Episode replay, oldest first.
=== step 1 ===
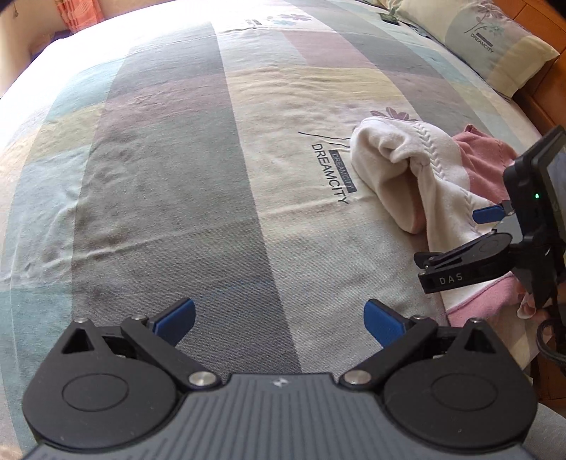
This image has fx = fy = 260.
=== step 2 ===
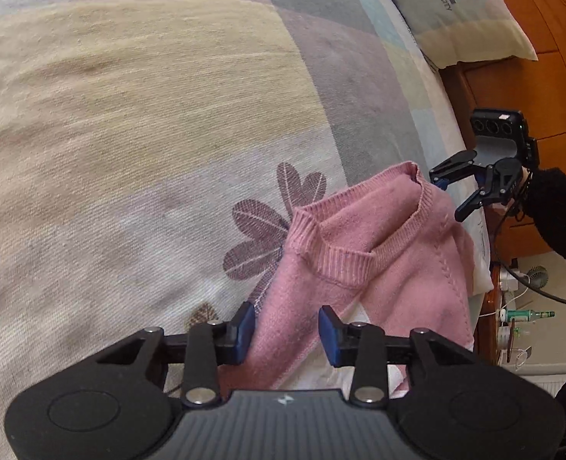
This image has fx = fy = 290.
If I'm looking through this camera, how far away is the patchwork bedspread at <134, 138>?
4.6 inches
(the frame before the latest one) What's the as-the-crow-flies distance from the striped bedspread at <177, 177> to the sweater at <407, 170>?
11.1 inches
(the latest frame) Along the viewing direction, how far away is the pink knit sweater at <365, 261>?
7.8 inches
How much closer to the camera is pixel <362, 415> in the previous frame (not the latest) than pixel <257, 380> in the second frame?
3.1 inches
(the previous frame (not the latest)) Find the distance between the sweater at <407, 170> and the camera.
11.1 inches
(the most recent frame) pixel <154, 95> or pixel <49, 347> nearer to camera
pixel <49, 347>
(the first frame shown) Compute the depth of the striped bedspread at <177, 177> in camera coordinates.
12.1 inches
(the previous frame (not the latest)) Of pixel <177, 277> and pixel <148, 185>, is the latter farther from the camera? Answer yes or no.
yes
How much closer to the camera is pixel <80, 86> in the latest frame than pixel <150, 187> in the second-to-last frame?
7.9 inches
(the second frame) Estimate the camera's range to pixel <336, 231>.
7.8 inches
